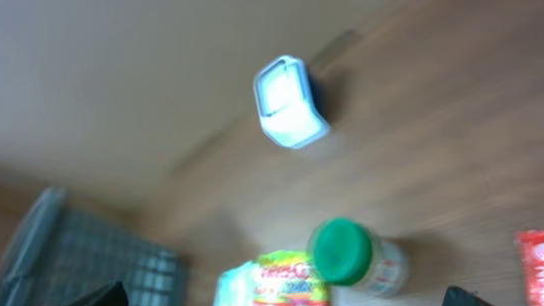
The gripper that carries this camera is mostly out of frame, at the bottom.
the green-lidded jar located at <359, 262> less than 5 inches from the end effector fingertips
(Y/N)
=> N.
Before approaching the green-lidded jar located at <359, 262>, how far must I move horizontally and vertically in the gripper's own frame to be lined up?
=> Right by 2.7 inches; down by 4.7 inches.
